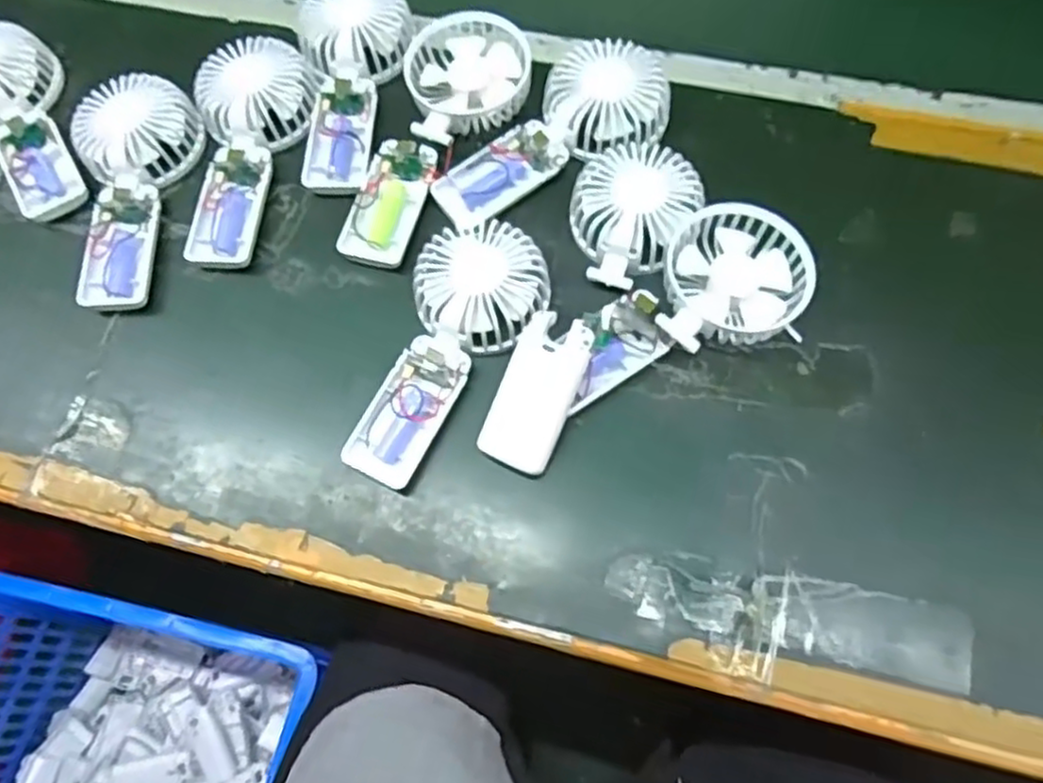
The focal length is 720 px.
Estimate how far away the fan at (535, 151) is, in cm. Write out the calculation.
Edge pixels: (430, 190), (669, 81)
Actual span ~ 18.6 cm
Span in pixels = sqrt((669 - 430)**2 + (190 - 81)**2) = 263 px
Depth = focal length * actual span / span in pixels = 720 * 18.6 / 263 = 50.9 cm
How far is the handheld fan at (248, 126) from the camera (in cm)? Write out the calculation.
Edge pixels: (267, 36), (214, 268)
Actual span ~ 17.2 cm
Span in pixels = sqrt((267 - 214)**2 + (268 - 36)**2) = 238 px
Depth = focal length * actual span / span in pixels = 720 * 17.2 / 238 = 52.0 cm
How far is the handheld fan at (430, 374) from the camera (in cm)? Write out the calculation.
Edge pixels: (523, 231), (341, 460)
Actual span ~ 18.6 cm
Span in pixels = sqrt((523 - 341)**2 + (460 - 231)**2) = 293 px
Depth = focal length * actual span / span in pixels = 720 * 18.6 / 293 = 45.7 cm
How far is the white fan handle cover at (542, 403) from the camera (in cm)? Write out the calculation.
Edge pixels: (579, 318), (515, 470)
Actual span ~ 9.9 cm
Span in pixels = sqrt((579 - 515)**2 + (470 - 318)**2) = 165 px
Depth = focal length * actual span / span in pixels = 720 * 9.9 / 165 = 43.2 cm
